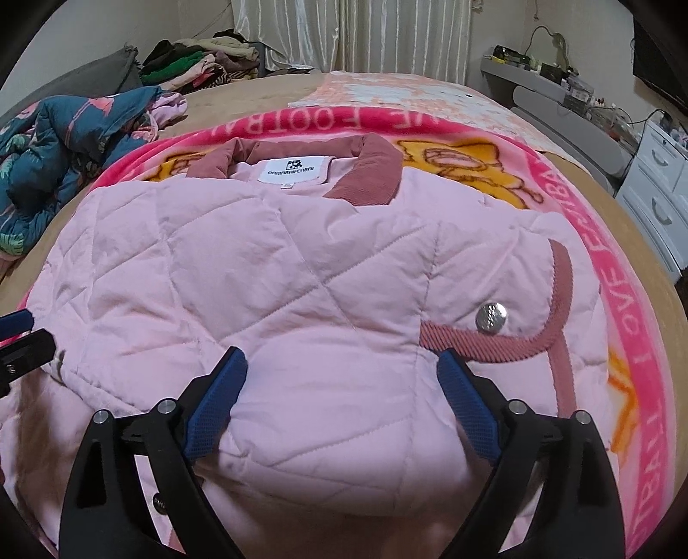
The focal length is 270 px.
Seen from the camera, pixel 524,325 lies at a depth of 9.5 cm.
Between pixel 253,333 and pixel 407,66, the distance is 266.2 cm.
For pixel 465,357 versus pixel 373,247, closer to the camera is pixel 465,357.
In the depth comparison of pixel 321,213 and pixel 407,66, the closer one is pixel 321,213.
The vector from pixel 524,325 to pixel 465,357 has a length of 3.2 cm.
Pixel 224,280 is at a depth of 12.0 cm.
